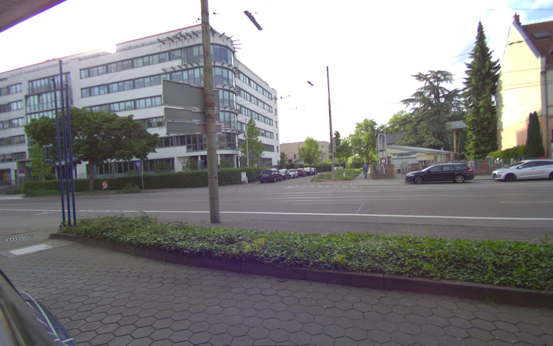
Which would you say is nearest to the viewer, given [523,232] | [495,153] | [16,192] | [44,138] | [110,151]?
[523,232]

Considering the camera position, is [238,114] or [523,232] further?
[238,114]

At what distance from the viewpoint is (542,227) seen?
7213mm

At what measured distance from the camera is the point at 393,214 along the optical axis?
979 cm

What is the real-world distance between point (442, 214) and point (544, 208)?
10.7ft

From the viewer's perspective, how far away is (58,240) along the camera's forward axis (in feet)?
24.9

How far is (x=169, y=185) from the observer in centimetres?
3334

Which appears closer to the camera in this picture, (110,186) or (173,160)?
(110,186)

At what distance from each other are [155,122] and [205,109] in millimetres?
38103

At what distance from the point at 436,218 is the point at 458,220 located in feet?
2.11

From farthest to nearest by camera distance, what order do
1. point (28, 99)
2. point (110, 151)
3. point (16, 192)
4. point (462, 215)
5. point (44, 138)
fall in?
point (28, 99) > point (16, 192) > point (44, 138) > point (110, 151) > point (462, 215)

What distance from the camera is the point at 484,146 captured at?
38692 millimetres

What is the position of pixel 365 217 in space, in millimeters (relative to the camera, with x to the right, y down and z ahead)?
(3132, 1468, 9619)

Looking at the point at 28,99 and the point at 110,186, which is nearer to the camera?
the point at 110,186

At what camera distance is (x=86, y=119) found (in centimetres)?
2931

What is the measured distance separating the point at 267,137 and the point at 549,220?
60.3 metres

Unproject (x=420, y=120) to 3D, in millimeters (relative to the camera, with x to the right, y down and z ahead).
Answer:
(38787, -13149, 75127)

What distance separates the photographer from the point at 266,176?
33460 millimetres

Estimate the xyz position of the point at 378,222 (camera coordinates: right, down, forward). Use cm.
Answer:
(326, 150, 886)

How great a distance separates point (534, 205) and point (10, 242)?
639 inches

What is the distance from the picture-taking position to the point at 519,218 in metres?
8.18

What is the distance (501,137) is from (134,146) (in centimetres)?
4415

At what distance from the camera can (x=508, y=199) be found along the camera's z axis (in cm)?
1122
